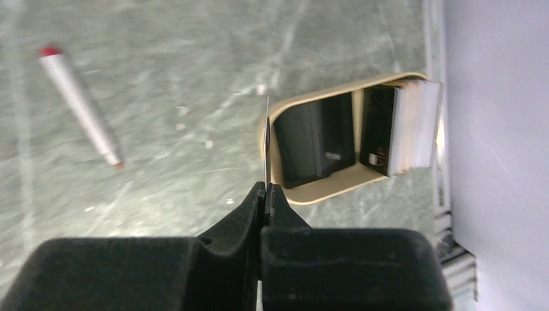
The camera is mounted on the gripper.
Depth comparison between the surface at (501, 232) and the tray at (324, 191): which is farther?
The surface at (501, 232)

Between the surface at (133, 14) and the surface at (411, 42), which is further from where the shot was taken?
The surface at (411, 42)

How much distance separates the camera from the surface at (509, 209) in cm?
34.5 centimetres

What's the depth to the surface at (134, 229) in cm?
28.4 centimetres

